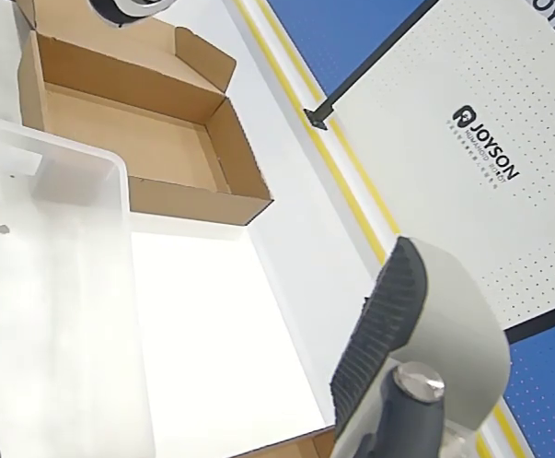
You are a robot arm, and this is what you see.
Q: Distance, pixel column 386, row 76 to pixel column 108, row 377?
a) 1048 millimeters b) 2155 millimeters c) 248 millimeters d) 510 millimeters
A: b
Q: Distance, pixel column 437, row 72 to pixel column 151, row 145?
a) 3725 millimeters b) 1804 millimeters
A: b
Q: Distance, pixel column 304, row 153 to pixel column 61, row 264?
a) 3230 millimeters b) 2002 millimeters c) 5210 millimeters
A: b
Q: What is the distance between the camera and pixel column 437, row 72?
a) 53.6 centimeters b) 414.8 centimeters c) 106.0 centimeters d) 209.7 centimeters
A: d
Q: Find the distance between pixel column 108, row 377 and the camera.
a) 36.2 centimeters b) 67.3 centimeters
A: a
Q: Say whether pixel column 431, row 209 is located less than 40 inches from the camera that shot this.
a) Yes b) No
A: b
